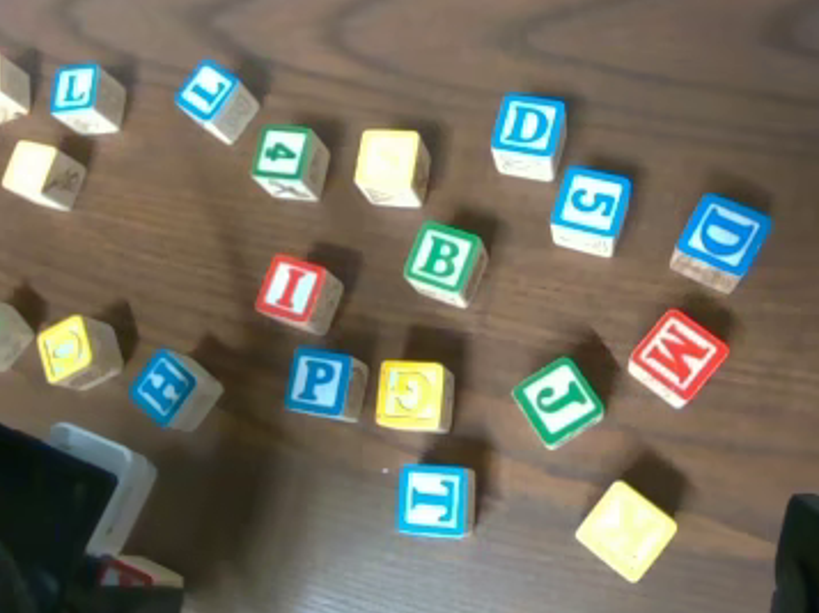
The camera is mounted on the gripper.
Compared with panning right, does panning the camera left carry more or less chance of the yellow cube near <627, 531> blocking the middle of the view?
Less
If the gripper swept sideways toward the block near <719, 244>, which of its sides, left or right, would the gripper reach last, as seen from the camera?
Right
